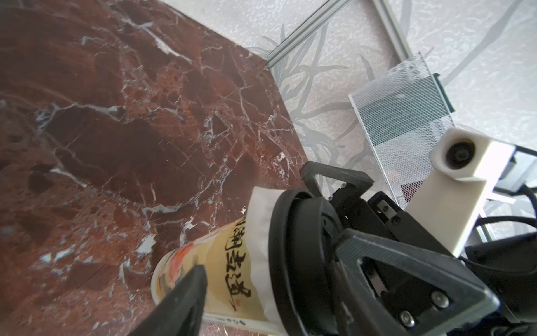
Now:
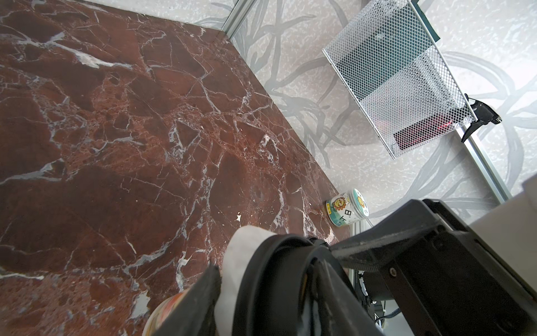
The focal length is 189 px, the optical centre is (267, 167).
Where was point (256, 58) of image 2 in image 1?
[288, 89]
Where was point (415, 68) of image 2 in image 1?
[429, 132]
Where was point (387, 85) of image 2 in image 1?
[401, 140]
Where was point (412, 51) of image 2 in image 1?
[429, 115]
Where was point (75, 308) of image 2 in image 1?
[100, 221]
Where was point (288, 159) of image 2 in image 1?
[297, 181]
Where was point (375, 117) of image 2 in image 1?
[386, 165]
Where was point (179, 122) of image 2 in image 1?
[215, 114]
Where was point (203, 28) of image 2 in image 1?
[251, 53]
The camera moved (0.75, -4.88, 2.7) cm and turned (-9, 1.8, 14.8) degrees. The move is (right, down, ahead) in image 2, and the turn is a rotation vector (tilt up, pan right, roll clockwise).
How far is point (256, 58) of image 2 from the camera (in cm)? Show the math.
Match in image 1: (288, 89)
Lens distortion: small, but non-square pixels can throw off triangulation
Estimated depth ≈ 66.3 cm
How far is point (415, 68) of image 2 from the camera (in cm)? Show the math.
Match in image 1: (429, 132)
Lens distortion: small, but non-square pixels can throw off triangulation
Estimated depth ≈ 45.7 cm
